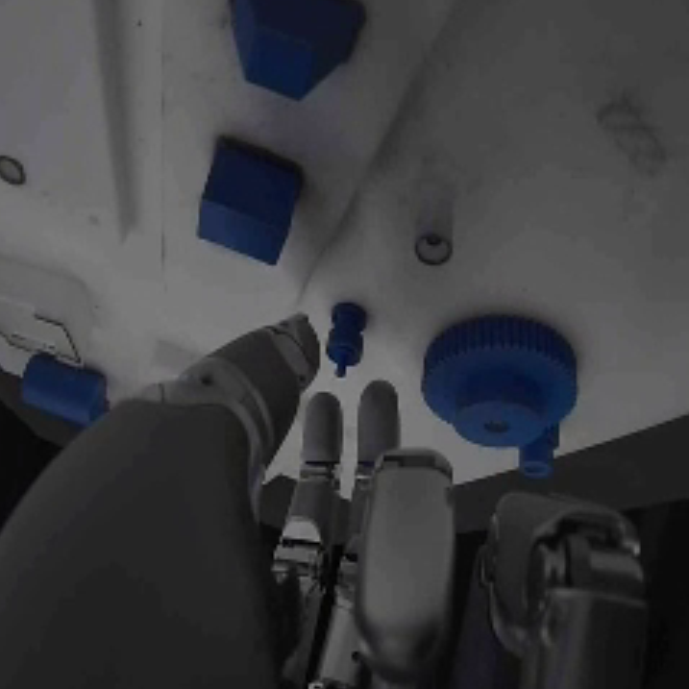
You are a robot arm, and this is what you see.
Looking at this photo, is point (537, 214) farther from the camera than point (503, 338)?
No

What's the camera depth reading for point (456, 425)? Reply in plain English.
Point (456, 425) appears at a camera distance of 15.6 cm.

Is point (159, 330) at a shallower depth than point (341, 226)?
No

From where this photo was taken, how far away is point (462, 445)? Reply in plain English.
The camera is separated from point (462, 445) by 22.3 cm.

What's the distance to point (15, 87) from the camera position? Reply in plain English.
From where the picture was taken, point (15, 87) is about 7.6 cm away.

